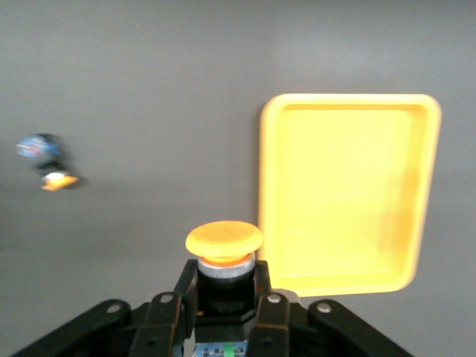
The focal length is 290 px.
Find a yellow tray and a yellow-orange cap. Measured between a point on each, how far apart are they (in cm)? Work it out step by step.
Yellow tray: pixel (347, 159), depth ≈ 45.8 cm
Yellow-orange cap: pixel (224, 242), depth ≈ 13.4 cm
Offset across the image ≈ 18.9 cm
Depth offset = 45.8 - 13.4 = 32.4 cm
Distance = sqrt(offset across the image^2 + depth offset^2) = sqrt(18.9^2 + 32.4^2) = 37.5 cm
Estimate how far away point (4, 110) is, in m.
0.41
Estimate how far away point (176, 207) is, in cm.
46.3
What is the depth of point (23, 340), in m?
0.51
